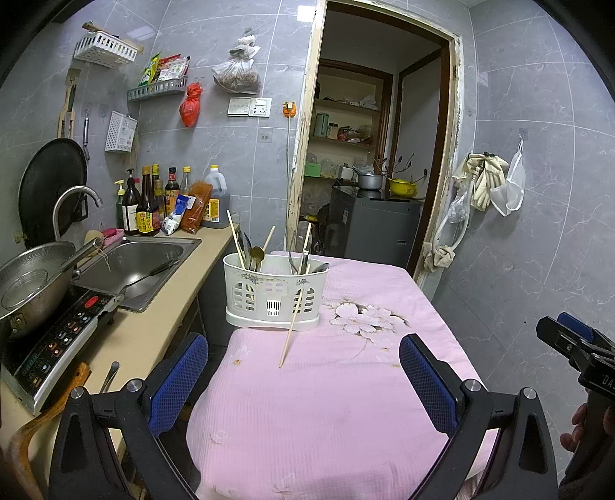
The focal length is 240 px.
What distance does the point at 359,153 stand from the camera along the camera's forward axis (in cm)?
209.3

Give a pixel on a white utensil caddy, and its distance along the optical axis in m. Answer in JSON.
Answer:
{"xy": [275, 292], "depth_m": 0.400}

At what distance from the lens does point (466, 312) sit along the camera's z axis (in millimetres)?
906

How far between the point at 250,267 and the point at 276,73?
0.830 meters

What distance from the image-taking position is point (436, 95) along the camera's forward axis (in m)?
1.084

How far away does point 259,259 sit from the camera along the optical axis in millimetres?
424

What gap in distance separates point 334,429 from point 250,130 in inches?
38.35

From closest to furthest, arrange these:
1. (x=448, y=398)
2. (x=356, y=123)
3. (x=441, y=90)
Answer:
(x=448, y=398), (x=441, y=90), (x=356, y=123)

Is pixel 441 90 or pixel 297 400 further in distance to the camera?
pixel 441 90

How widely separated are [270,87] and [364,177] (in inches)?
40.36

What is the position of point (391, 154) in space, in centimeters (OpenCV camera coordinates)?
(79.5, -103.1, 185.8)

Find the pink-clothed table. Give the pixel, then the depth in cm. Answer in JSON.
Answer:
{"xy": [331, 404], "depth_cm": 30.0}

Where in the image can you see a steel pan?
(31,285)

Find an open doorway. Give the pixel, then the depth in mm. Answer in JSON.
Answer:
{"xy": [369, 173], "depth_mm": 1604}

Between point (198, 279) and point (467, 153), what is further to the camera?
point (467, 153)

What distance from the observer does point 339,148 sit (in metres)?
2.066

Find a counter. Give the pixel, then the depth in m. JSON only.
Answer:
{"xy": [154, 331], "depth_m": 0.364}

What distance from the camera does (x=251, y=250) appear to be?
416 mm

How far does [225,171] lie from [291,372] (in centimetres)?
83.1

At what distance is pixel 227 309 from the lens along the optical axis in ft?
1.451

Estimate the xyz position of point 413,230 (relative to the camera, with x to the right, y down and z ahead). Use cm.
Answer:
(74.0, -25.0, 146.2)

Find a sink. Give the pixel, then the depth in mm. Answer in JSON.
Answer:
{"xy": [135, 265], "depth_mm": 712}

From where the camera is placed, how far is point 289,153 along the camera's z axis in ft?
2.862
